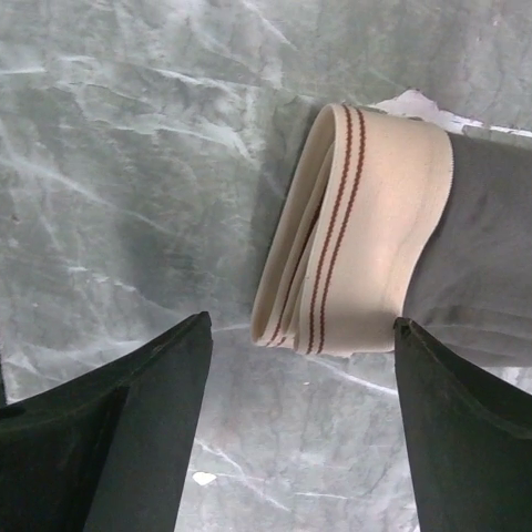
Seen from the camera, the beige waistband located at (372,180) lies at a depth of 12 cm.
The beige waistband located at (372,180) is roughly 4 cm across.
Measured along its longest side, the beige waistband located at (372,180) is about 7 cm.
